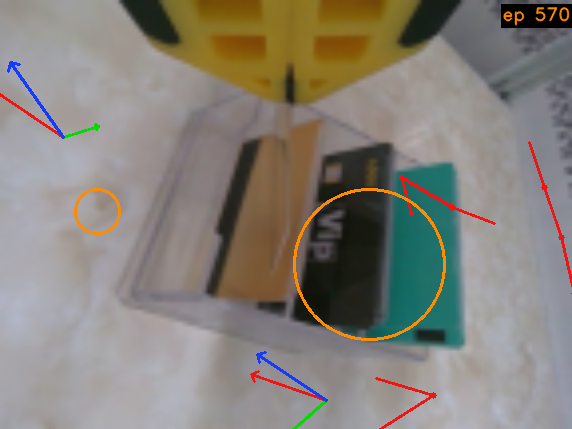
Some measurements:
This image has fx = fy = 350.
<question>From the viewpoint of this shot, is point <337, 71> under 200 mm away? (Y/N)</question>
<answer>Y.</answer>
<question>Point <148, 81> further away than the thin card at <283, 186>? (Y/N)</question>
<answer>Y.</answer>
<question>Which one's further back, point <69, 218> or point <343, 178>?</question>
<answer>Point <343, 178>.</answer>
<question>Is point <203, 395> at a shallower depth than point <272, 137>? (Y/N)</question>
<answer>Y.</answer>
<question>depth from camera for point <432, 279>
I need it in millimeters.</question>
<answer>155 mm.</answer>
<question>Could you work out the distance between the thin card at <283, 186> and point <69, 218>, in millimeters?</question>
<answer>89 mm.</answer>
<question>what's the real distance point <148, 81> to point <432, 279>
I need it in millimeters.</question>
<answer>168 mm.</answer>
